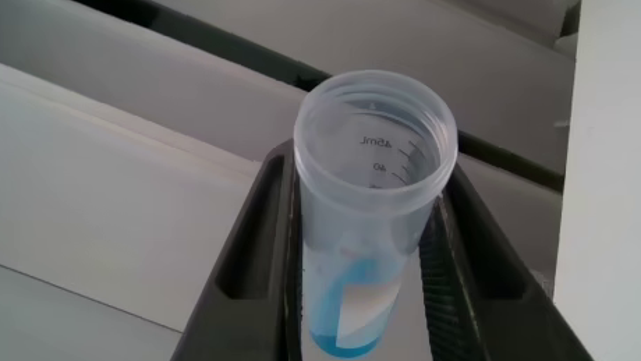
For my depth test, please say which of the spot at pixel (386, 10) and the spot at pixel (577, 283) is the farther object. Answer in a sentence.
I think the spot at pixel (386, 10).

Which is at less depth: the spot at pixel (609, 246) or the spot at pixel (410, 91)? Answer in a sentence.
Pretty sure it's the spot at pixel (410, 91).

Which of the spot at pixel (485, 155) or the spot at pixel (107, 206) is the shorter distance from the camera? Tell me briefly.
Looks like the spot at pixel (107, 206).

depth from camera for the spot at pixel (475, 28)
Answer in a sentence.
The camera is 1.56 m from the spot at pixel (475, 28).

